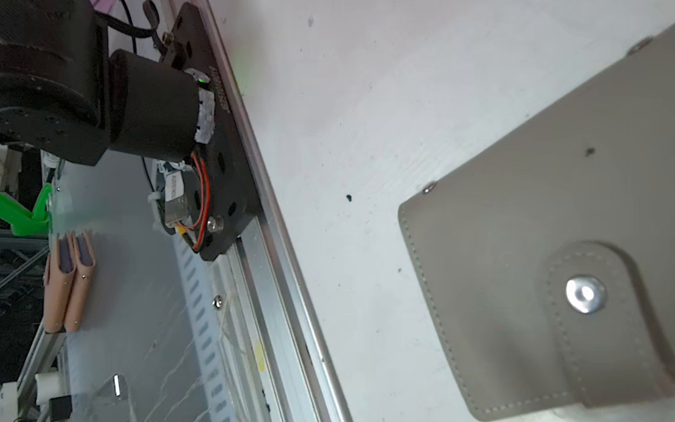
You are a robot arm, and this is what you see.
| real distance point (376, 98) to point (492, 156) | 70 millimeters |
| distance camera to point (231, 2) | 319 millimeters |
| point (376, 98) z-depth | 205 millimeters |
| farther object (point (289, 309) | point (647, 105)) | point (289, 309) |
| point (660, 307) depth value | 117 millimeters |
